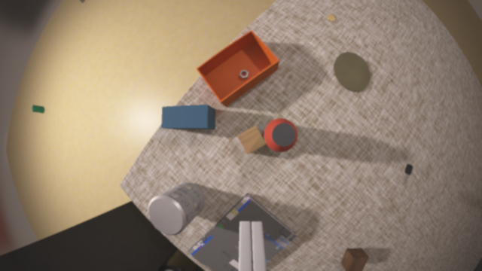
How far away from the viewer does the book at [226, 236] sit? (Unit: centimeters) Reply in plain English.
The book at [226, 236] is at a depth of 35 cm.
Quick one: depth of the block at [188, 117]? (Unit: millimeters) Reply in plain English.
The block at [188, 117] has a depth from the camera of 325 mm.
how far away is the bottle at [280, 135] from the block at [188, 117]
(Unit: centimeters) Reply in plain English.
The real-world distance between the block at [188, 117] and the bottle at [280, 135] is approximately 17 cm.
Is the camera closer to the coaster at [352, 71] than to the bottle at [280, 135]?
Nope
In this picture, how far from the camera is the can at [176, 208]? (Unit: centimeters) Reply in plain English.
The can at [176, 208] appears at a camera distance of 27 cm.
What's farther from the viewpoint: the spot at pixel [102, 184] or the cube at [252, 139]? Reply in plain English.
Of the two, the spot at pixel [102, 184] and the cube at [252, 139], the farther is the spot at pixel [102, 184].
